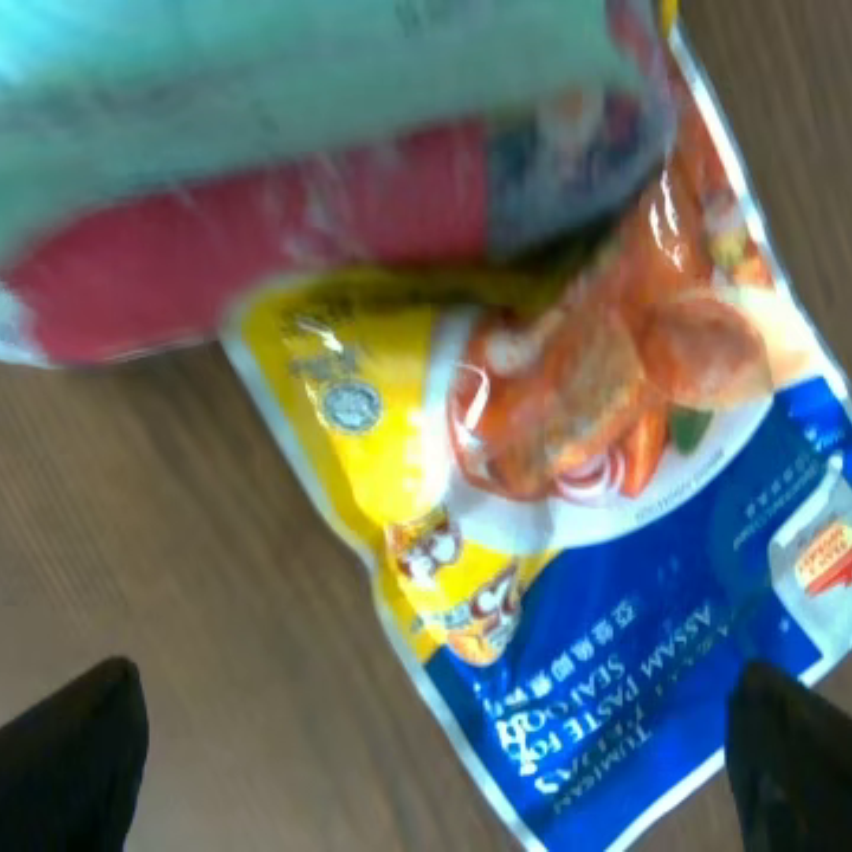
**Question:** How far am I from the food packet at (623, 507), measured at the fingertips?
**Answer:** About 9.6 centimetres

